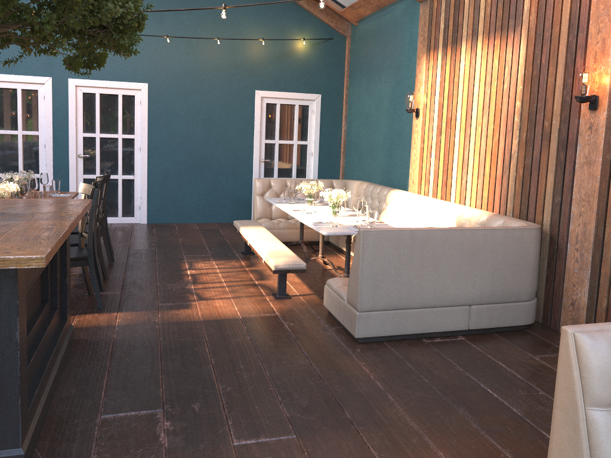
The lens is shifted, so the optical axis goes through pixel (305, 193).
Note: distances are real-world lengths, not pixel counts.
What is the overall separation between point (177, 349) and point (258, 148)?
547cm

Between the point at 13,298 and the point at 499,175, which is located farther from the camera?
the point at 499,175

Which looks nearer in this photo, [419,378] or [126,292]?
[419,378]

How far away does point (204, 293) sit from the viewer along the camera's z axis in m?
4.96

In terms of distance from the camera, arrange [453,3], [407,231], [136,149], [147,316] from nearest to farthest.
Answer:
1. [407,231]
2. [147,316]
3. [453,3]
4. [136,149]

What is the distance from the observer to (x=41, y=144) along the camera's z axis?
792cm

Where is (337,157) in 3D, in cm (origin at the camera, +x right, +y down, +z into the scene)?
(56, -63, 923)

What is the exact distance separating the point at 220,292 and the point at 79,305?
4.04ft

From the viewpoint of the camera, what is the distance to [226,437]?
2641mm

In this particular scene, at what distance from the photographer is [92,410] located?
284cm

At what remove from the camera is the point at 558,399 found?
6.44 feet

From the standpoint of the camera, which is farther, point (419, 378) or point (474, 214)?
point (474, 214)

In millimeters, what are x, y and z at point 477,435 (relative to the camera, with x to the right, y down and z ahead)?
(896, 1262, 2748)

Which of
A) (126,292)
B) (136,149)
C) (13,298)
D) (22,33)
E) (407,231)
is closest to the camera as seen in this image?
(13,298)

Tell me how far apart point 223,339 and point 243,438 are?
4.19ft

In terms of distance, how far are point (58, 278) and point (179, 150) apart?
17.1ft

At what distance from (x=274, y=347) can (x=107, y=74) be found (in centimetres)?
586

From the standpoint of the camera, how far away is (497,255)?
162 inches

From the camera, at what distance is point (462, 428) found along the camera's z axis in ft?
9.22

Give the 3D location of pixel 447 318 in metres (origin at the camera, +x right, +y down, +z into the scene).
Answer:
(1.09, 0.96, 4.06)

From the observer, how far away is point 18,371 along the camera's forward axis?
7.39 ft

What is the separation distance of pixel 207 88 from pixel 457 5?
13.9ft

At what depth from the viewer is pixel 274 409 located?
293cm
